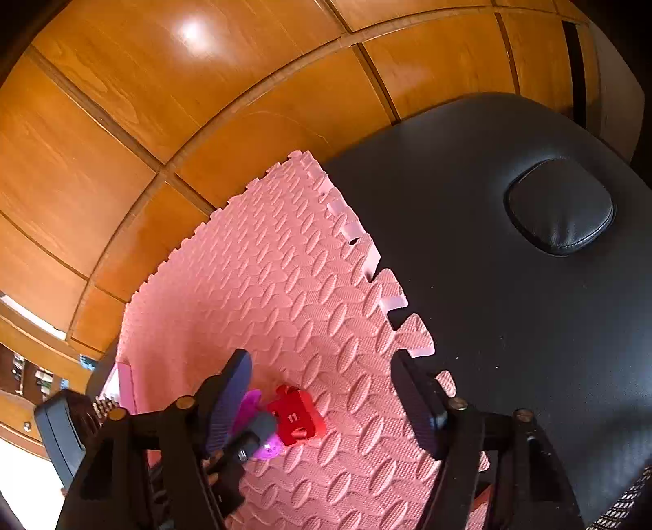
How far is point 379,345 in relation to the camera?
0.558ft

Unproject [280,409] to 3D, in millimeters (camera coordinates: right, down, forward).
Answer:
(-29, 90, 165)

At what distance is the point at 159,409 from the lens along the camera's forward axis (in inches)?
10.27

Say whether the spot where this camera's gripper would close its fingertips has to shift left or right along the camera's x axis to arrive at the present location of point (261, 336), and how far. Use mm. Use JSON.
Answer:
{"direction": "left", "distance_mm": 57}

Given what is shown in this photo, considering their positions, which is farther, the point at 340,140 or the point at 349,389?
the point at 340,140

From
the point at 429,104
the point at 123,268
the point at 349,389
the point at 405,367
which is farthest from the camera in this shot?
the point at 123,268

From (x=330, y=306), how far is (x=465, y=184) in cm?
19.7

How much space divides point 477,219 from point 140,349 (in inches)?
21.06

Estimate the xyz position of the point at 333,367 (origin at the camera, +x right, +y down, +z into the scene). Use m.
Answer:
(0.009, 0.061, 0.180)

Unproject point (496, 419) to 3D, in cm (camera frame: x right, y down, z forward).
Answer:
(6.2, 4.8, 6.3)

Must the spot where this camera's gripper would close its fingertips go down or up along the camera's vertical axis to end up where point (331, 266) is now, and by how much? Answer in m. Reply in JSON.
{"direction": "up", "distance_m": 0.053}

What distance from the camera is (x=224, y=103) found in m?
0.294

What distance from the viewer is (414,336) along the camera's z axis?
16.0cm

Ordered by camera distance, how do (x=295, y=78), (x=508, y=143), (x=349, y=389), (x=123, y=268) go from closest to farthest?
(x=349, y=389)
(x=508, y=143)
(x=295, y=78)
(x=123, y=268)

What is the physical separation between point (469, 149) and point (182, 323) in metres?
0.452

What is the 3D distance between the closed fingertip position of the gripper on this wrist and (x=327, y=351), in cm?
6.2

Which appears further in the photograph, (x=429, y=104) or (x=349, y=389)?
(x=429, y=104)

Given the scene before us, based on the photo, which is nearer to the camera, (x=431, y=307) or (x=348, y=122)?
(x=431, y=307)

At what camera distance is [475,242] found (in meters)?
0.193

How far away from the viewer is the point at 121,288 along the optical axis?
1.605ft

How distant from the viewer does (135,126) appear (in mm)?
262

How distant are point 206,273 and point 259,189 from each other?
15.9cm

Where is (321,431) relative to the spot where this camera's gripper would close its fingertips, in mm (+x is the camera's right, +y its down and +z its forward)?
(-1, 63, 21)

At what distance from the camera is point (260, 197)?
36.2 centimetres

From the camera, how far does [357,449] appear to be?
0.139 m

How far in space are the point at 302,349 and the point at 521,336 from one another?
17.6 centimetres

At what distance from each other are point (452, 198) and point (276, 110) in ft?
0.985
